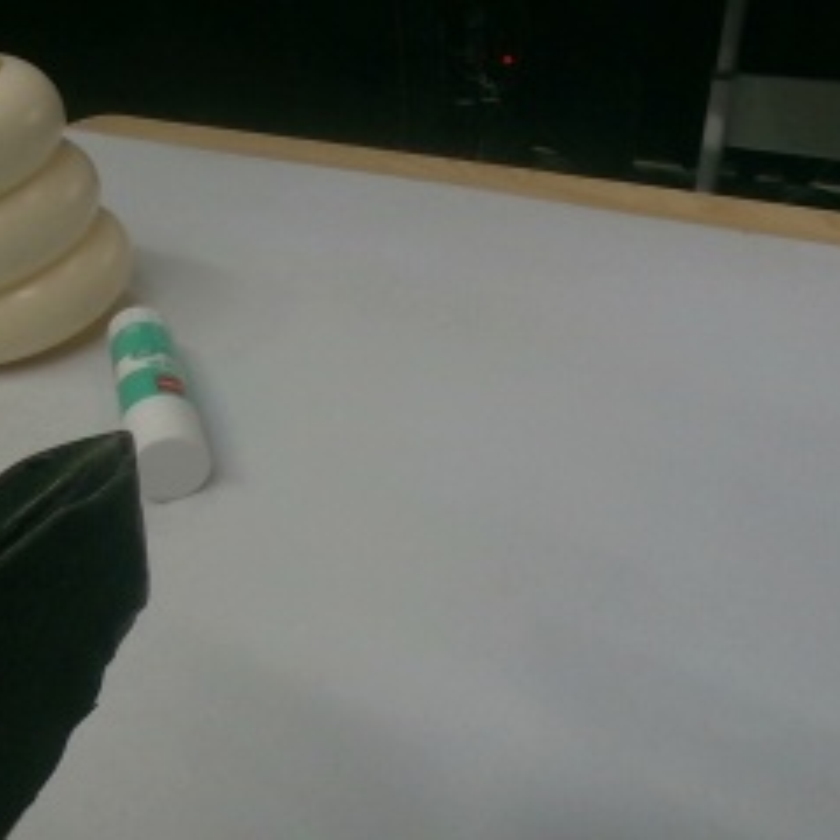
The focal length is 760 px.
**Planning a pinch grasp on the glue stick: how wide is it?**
The glue stick: about 2.2 cm.

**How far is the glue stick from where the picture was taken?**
25.0 cm, roughly.

